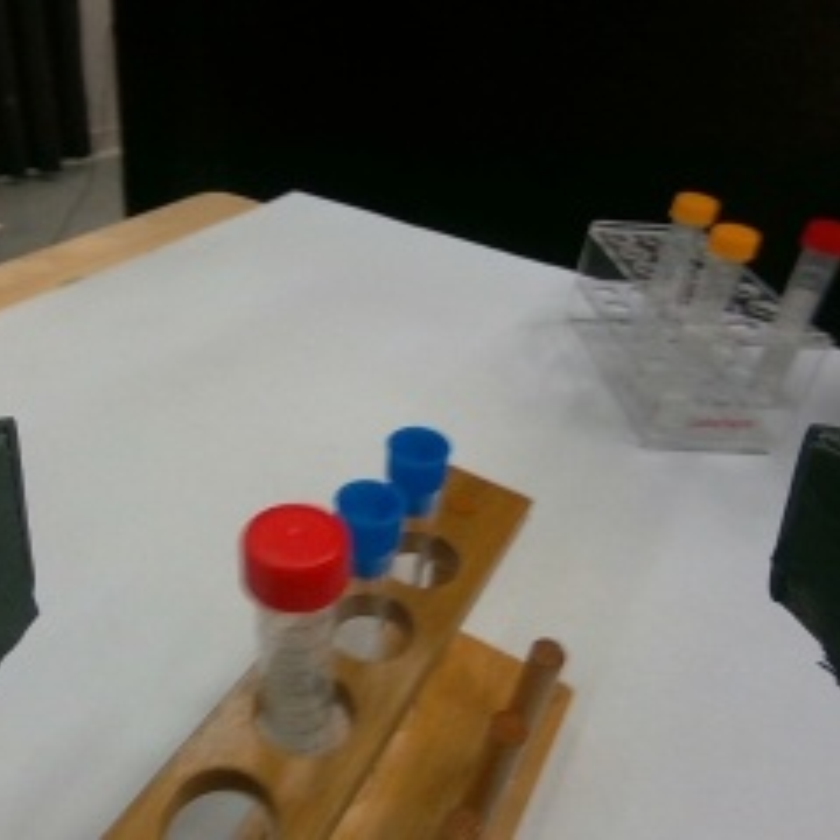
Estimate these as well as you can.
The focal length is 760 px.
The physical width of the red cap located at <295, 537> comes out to 2.0 cm.
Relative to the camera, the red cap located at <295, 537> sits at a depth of 14.6 cm.
